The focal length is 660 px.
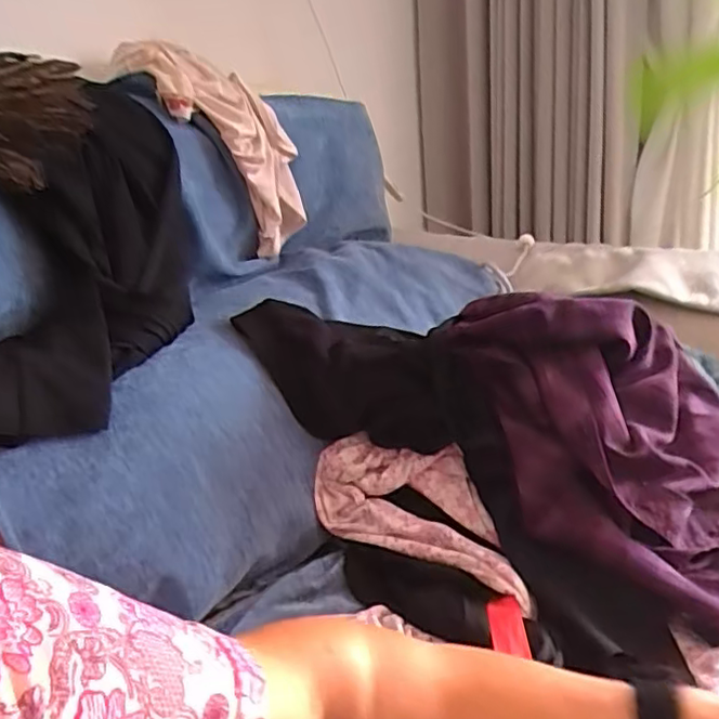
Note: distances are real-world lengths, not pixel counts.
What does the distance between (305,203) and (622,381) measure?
0.592 metres

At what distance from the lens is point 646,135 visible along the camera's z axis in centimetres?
153.7

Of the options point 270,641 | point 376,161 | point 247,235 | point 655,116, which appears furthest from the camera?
point 655,116

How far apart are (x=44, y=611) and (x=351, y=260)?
783 millimetres

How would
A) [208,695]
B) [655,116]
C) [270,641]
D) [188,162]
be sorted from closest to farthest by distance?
[208,695], [270,641], [188,162], [655,116]

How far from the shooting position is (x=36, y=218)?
0.690 metres

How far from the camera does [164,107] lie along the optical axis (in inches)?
33.83

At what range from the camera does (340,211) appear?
42.10 inches

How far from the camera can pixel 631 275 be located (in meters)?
1.006

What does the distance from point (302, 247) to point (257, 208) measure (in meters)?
0.093

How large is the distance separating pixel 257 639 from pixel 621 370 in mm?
452

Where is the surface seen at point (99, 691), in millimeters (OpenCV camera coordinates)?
(-86, 110, 218)

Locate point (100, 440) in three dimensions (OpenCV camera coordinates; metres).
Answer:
(-0.240, 0.075, 0.611)

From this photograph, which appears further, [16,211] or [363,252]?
[363,252]

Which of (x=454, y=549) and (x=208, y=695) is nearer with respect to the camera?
(x=208, y=695)

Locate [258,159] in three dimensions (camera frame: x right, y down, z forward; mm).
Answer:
(-136, -269, 889)

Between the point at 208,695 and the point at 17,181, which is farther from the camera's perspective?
the point at 17,181

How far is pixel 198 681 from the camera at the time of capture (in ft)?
0.839

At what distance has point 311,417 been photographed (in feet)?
2.317

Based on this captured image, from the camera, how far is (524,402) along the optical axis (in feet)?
2.052

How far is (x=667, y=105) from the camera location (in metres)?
1.438

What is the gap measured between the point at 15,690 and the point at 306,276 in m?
0.738
